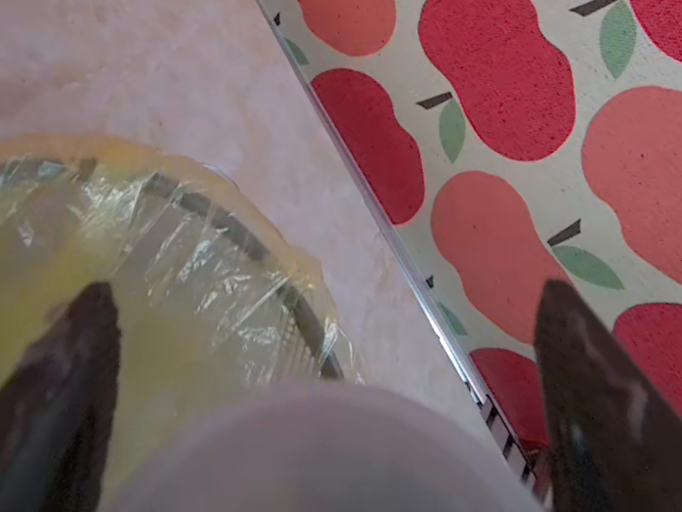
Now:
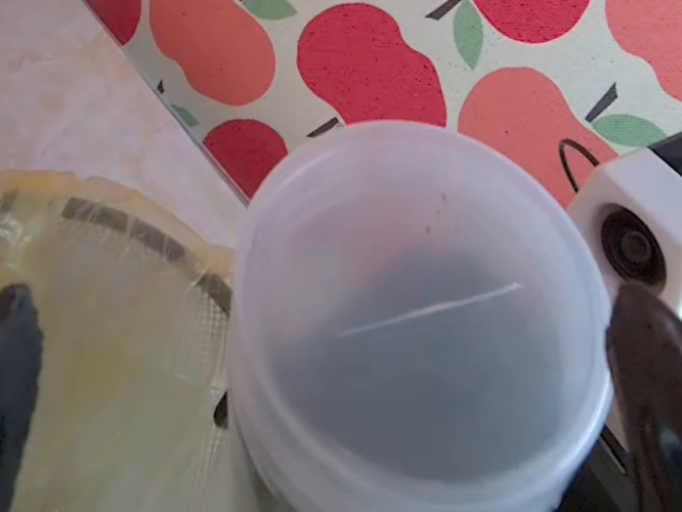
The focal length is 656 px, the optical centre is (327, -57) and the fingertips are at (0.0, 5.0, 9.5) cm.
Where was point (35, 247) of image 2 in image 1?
[111, 225]
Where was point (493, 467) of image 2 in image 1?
out of view
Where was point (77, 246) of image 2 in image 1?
[155, 228]
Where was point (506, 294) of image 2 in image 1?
out of view
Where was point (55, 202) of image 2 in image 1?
[136, 179]
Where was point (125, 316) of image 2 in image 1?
[196, 310]
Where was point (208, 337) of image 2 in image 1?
[278, 351]
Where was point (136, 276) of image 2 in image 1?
[213, 271]
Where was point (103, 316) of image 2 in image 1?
[173, 306]
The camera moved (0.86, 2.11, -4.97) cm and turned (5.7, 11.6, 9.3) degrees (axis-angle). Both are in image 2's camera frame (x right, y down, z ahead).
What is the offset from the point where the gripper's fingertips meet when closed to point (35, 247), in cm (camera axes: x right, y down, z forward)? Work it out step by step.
In image 1: (111, 225)
Lens distortion: small
With the camera's turn undone = (111, 225) rotated by (-5.7, -11.6, -9.3) degrees = (-2, 384)
Shift in y = 384 - 247 = 137 px
Pixels from centre = 384 - (-57) = 441 px
Depth = (focal length * move down - pixels from centre * move ahead) / shift = (656 * 2.11 - 441 * (-4.97)) / 137 = (1384.16 - (-2191.77)) / 137 = 3575.93 / 137 = 26.1 cm
Right of the camera ~ -11.6 cm
Down from the camera ~ 11.4 cm
Offset = (right, down, depth) - fingertips = (-11.6, 11.4, 26.1) - (0.0, 5.0, 9.5) = (-11.6, 6.4, 16.6) cm
Between the fingers? no
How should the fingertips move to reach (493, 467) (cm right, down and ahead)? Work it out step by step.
In image 1: out of view, so can't triangulate
Estimated depth ~ 8.9 cm
Right of the camera ~ 2.3 cm
Down from the camera ~ 6.7 cm
Offset = (right, down, depth) - fingertips = (2.3, 6.7, 8.9) - (0.0, 5.0, 9.5) = (2.3, 1.7, -0.6) cm
Between the fingers? maybe
